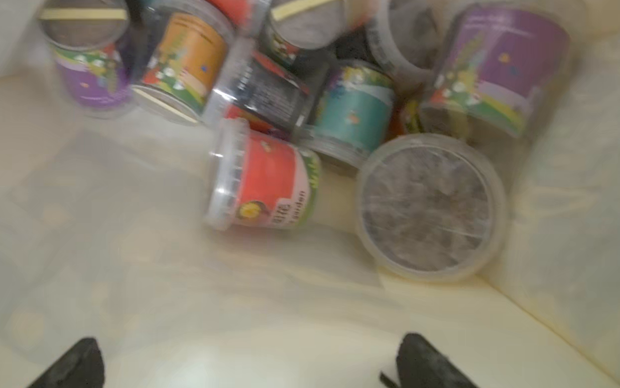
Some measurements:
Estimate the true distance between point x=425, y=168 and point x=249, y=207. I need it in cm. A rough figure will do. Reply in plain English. A straight line from point x=425, y=168 to point x=249, y=207 would be 10 cm long.
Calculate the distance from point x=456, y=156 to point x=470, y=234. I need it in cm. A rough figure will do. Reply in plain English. The straight-line distance between point x=456, y=156 and point x=470, y=234 is 4 cm.
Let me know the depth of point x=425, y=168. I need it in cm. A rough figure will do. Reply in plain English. The distance between the lens and point x=425, y=168 is 20 cm.
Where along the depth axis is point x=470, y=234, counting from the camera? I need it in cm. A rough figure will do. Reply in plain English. The z-distance from the camera to point x=470, y=234 is 20 cm.
